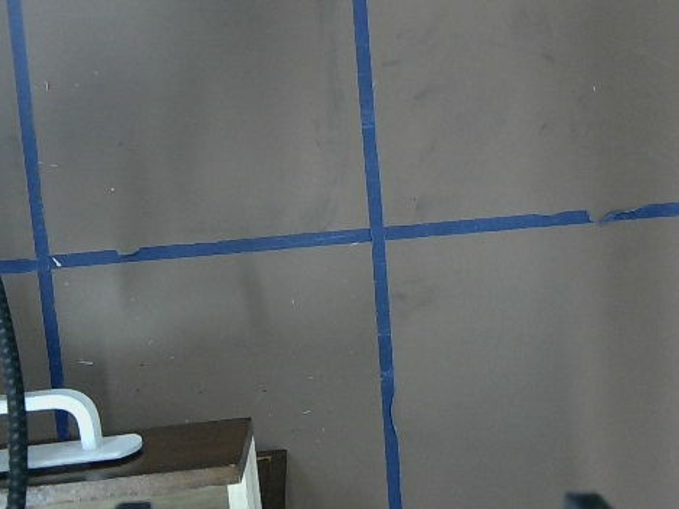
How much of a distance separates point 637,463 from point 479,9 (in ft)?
1.168

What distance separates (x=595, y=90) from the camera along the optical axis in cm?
49.3

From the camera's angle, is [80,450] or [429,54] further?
[429,54]

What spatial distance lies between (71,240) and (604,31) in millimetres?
410

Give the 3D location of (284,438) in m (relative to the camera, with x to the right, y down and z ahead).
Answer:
(-0.041, 0.139, 0.500)

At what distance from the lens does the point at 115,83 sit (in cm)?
47.3

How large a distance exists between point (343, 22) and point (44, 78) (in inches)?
8.53

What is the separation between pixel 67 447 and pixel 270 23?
1.019 feet

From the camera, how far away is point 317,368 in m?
0.498

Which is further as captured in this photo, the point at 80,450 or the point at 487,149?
the point at 487,149

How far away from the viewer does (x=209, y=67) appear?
1.562 feet

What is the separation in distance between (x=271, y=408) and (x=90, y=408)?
0.157 metres

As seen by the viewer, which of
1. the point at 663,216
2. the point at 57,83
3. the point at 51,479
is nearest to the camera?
the point at 51,479

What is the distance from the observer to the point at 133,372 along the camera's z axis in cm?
49.1

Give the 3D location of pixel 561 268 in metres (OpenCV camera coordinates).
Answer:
(0.162, 0.010, 0.502)

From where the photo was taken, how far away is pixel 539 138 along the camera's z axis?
1.618 feet

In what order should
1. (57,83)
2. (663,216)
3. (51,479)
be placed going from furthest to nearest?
(663,216)
(57,83)
(51,479)

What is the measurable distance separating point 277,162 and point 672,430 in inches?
14.06

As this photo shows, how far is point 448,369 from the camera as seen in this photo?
50.3 cm

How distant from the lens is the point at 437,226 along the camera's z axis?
494 millimetres

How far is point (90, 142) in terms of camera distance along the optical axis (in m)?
0.476

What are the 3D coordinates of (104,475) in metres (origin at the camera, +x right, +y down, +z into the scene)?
(-0.128, 0.121, 0.358)
